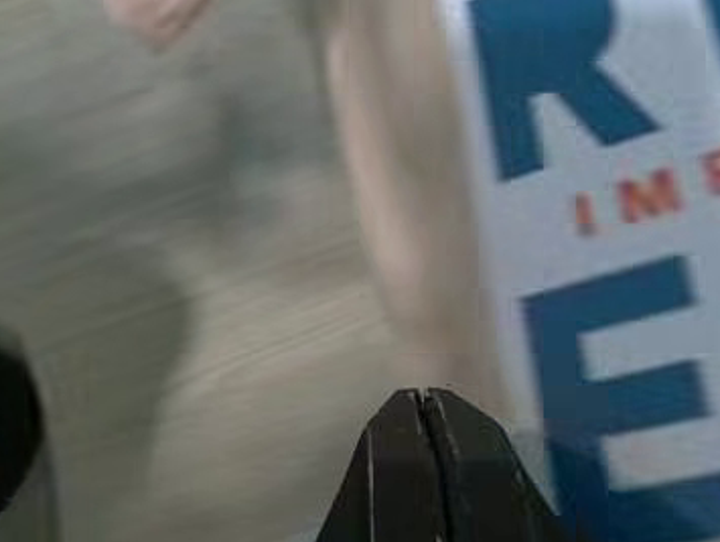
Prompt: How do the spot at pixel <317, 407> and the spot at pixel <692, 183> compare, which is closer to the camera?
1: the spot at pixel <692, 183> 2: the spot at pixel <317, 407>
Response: 1

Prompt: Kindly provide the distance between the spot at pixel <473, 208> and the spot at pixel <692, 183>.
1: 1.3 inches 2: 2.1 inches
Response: 1

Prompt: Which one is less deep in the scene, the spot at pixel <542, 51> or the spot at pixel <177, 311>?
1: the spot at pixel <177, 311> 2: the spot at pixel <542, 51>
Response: 2

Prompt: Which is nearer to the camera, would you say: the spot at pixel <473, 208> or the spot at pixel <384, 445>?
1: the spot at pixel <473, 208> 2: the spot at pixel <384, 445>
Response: 2

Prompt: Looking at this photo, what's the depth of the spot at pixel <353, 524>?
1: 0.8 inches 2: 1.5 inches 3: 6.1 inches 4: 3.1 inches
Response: 4

